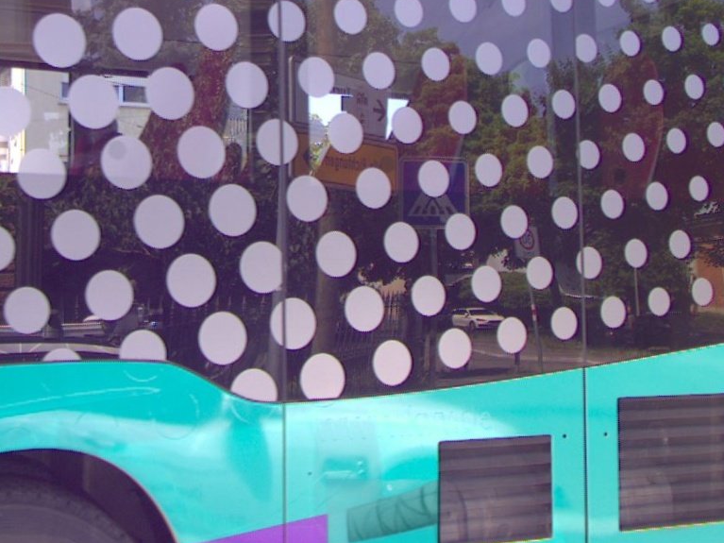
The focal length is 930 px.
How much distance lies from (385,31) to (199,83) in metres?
2.82

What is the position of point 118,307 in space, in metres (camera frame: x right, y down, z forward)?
(-0.62, 0.09, 2.30)

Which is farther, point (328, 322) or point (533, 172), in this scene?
point (533, 172)

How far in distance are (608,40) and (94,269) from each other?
2196 millimetres

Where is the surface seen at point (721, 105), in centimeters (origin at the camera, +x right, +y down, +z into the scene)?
(141, -64, 406)

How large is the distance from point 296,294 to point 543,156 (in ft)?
3.53

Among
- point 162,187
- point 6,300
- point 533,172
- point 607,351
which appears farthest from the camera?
point 533,172

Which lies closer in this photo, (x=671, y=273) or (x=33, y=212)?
(x=33, y=212)

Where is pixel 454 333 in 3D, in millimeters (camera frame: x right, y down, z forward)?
(252, 173, 2782)

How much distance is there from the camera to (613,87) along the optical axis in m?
3.56

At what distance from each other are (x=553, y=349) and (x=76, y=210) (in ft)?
4.98

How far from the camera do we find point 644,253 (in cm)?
319

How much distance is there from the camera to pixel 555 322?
3.03 m

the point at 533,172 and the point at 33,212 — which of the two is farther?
the point at 533,172

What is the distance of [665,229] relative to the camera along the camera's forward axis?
3240 millimetres

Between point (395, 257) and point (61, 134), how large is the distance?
3.30 feet

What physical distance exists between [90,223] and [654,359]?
1.87m

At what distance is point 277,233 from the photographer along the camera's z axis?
2.49 meters

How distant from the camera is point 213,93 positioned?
2555mm

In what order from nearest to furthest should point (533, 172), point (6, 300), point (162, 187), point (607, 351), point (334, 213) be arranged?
point (6, 300) < point (162, 187) < point (334, 213) < point (607, 351) < point (533, 172)

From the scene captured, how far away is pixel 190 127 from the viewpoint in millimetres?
2417

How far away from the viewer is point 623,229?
10.5 feet

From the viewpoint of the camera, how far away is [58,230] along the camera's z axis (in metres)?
2.25
